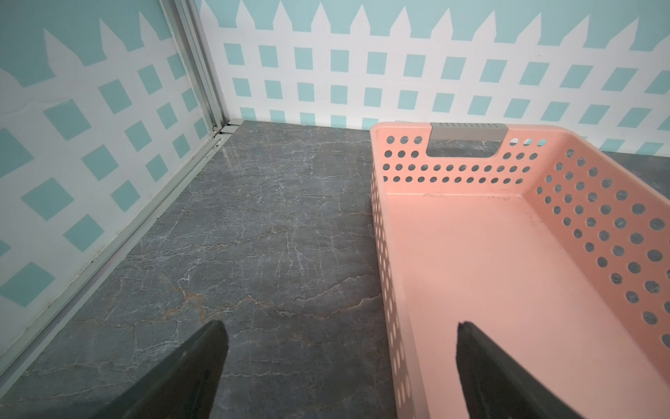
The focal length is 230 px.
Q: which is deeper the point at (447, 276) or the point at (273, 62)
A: The farther one is the point at (273, 62).
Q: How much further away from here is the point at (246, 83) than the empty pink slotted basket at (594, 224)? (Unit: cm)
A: 21.0 cm farther.
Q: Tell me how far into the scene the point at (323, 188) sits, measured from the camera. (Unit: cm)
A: It's roughly 30.2 cm from the lens.
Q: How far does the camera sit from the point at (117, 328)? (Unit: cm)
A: Its depth is about 18.5 cm.
